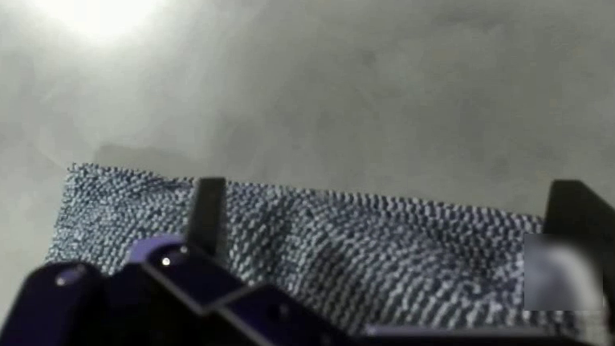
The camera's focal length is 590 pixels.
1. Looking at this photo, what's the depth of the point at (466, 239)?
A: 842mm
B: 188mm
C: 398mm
B
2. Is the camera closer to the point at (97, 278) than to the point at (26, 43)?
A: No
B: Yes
B
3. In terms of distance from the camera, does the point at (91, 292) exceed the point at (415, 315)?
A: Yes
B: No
B
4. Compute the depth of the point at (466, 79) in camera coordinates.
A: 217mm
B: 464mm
A
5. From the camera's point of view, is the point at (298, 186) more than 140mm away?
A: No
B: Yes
B
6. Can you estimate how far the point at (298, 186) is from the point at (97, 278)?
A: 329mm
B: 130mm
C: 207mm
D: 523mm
B
